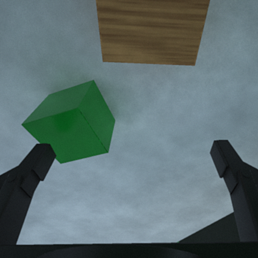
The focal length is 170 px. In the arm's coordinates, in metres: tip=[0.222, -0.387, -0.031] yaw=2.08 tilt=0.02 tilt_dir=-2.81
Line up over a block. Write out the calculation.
Block: at (73, 122)
Going straight down, the gripper lands at: (135, 103)
Offset right in the image ≈ -0.042 m
Offset up in the image ≈ 0.012 m (as if seen from straight overhead; perspective puts the point's pixel below the landing spot)
Image right, in the arm's axes = (cos(yaw), sin(yaw)) = (cos(2.08), sin(2.08)) = (-0.487, 0.873)
Image up, in the arm's axes = (-sin(yaw), cos(yaw)) = (-0.873, -0.487)
Move = offset right × image right + offset up × image up = -0.042 × (-0.487, 0.873) + 0.012 × (-0.873, -0.487) = (0.010, -0.043) m
Target = tip + move = (0.222, -0.387) + (0.010, -0.043) = (0.232, -0.430) m
Distance to move = √(0.010² + (-0.043)²) = 0.044 m
Lined up before the move (within 0.02 m)? 0.044 ≥ 0.02, so no
